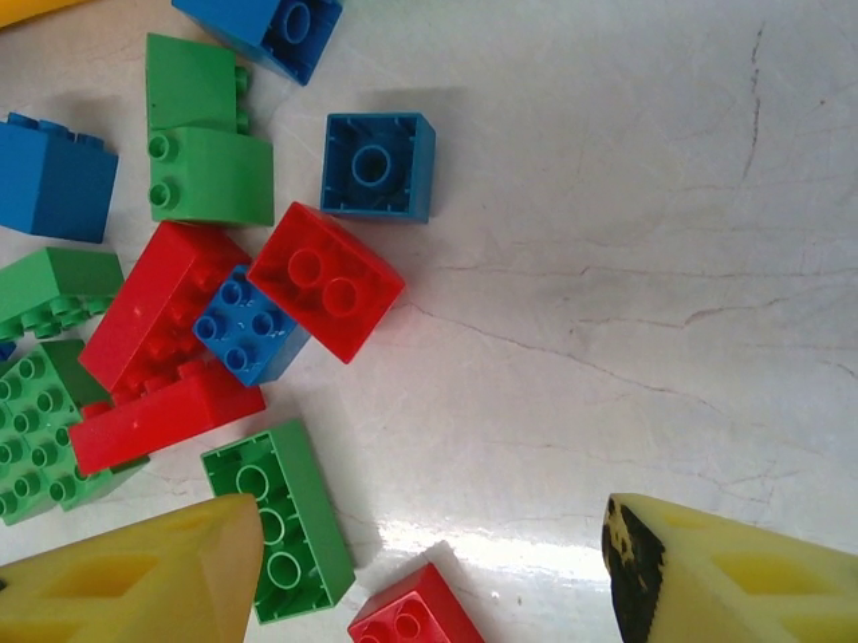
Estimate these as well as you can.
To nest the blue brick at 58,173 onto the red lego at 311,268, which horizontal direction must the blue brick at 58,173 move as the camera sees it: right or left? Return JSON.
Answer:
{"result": "right"}
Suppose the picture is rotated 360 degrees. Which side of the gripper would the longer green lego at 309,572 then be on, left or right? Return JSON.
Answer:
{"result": "left"}
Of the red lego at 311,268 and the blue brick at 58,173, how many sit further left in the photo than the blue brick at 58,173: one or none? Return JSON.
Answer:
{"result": "none"}
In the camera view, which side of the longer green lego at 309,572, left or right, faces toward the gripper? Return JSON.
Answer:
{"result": "right"}
